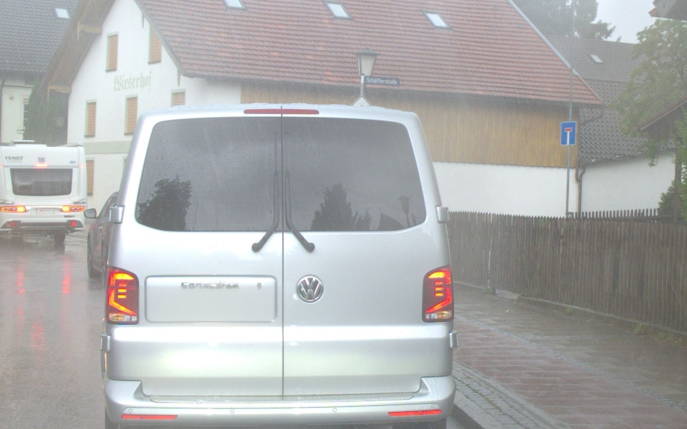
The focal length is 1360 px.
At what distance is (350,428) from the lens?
6625mm

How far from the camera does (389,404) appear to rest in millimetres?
6674

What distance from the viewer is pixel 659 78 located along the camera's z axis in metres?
37.2

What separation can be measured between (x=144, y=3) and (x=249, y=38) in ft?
17.8

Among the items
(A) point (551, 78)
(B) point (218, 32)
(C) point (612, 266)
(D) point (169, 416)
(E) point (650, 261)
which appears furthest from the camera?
(A) point (551, 78)

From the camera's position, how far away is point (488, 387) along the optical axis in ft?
21.8

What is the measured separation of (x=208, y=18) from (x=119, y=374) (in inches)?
1479

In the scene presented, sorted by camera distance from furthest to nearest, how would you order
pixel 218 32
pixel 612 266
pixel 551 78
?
pixel 551 78 → pixel 218 32 → pixel 612 266

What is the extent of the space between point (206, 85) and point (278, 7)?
16.5 feet

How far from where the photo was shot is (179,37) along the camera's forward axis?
41.7m

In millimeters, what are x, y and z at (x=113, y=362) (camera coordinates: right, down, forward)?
(-1112, 712, 6600)

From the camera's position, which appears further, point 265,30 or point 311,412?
point 265,30

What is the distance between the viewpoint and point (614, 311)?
14.6m

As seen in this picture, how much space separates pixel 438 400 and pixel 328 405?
533 mm

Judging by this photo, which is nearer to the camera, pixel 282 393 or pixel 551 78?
pixel 282 393

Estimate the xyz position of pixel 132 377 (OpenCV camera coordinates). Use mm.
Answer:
(-1021, 785, 6622)

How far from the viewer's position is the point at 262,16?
44676mm

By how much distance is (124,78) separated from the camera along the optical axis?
1886 inches

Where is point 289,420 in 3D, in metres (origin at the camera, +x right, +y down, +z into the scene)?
(-0.26, 0.99, 6.56)

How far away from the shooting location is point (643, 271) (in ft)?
45.3

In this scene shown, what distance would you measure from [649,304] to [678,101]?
24.6 m

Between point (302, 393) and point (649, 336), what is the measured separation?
7.42 metres

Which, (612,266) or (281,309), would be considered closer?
(281,309)
